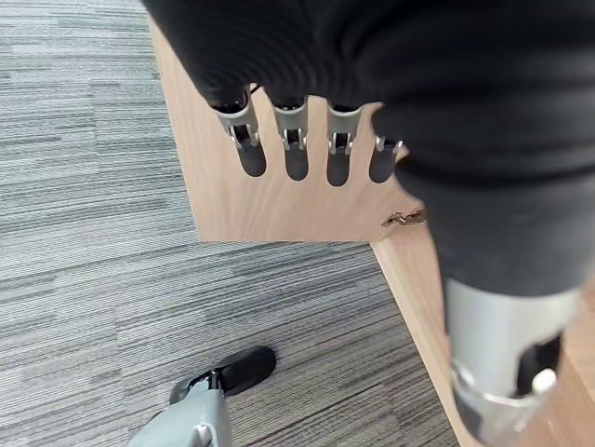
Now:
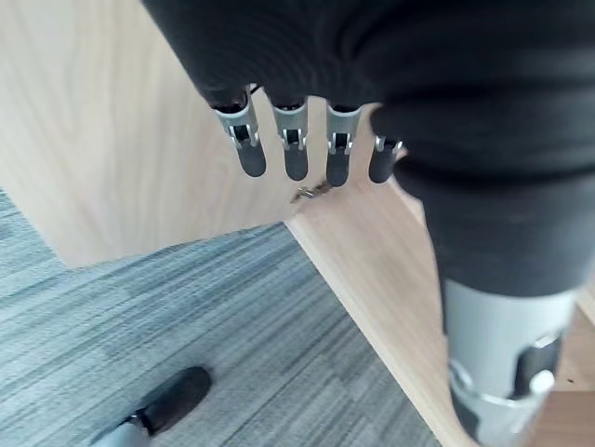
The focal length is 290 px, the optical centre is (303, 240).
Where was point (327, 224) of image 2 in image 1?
[416, 257]
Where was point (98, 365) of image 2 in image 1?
[197, 323]
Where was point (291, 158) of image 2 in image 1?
on the gripper
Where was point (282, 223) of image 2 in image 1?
[368, 244]
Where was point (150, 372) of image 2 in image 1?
[232, 343]
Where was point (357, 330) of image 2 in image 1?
[425, 374]
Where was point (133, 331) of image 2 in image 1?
[229, 304]
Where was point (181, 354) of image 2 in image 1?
[259, 336]
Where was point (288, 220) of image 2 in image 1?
[375, 242]
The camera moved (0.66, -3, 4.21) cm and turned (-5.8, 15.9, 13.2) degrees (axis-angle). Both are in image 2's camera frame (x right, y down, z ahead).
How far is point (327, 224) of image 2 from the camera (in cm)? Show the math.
In image 1: (416, 257)
Lens distortion: small
With the camera's turn undone = (416, 257) rotated by (5.8, -15.9, -13.2) degrees = (329, 212)
Shift in y = 212 - 224 = -12 px
Pixels from centre = 212 - 240 = -28 px
Depth = (focal length · move down - pixels from centre · move ahead) / shift = (290 · (-3) - (-28) · 4.21) / (-12) = (-870 - (-117.88)) / (-12) = -752.12 / (-12) = 62.7 cm
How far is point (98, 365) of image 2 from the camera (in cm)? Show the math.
In image 1: (197, 323)
Lens distortion: small
With the camera's turn undone = (197, 323) rotated by (5.8, -15.9, -13.2) degrees = (121, 336)
Shift in y = 336 - 365 = -29 px
Pixels from centre = 336 - 240 = 96 px
Depth = (focal length · move down - pixels from centre · move ahead) / shift = (290 · (-3) - 96 · 4.21) / (-29) = (-870 - 404.16) / (-29) = -1274.16 / (-29) = 43.9 cm
